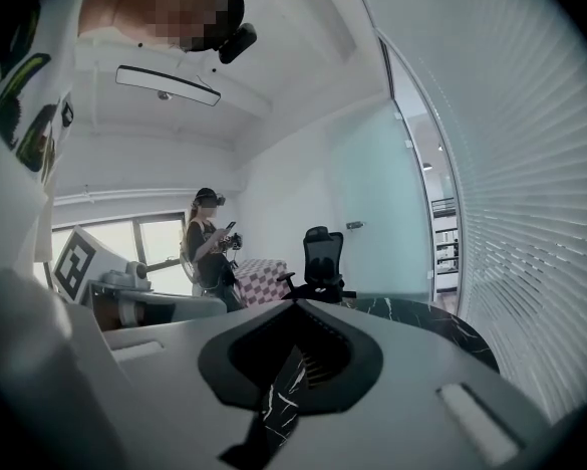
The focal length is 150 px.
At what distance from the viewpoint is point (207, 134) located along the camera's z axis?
7.969 ft

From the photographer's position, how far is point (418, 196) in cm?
127.4

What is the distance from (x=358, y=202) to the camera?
1.666m

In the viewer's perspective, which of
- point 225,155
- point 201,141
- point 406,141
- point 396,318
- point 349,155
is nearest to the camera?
point 396,318

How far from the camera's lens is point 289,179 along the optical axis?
7.288 feet

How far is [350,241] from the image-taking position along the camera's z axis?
1.804 m

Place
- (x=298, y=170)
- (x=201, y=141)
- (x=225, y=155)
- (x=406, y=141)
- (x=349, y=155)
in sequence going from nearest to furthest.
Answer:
(x=406, y=141)
(x=349, y=155)
(x=298, y=170)
(x=201, y=141)
(x=225, y=155)

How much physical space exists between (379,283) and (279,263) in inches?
49.41

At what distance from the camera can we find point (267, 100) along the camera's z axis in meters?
2.155

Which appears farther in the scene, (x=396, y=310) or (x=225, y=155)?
(x=225, y=155)

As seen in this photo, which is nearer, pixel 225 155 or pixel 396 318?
pixel 396 318

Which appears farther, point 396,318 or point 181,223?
point 181,223

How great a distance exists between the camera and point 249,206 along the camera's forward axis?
9.440 ft

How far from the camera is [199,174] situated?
2.367 meters

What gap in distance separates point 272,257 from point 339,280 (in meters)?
1.567

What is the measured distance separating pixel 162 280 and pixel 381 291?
3611 mm

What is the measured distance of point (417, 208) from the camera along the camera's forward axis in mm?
1303

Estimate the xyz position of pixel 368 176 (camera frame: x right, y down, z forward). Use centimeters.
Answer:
(87.1, -67.3, 154.3)

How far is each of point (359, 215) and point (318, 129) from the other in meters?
1.329

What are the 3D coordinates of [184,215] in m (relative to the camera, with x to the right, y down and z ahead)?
(-2.149, -0.357, 2.575)

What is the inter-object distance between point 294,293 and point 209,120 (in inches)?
124.98

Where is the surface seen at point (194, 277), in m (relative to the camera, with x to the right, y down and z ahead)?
(-0.862, 0.379, 1.163)

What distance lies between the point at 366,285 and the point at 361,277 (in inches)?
4.90
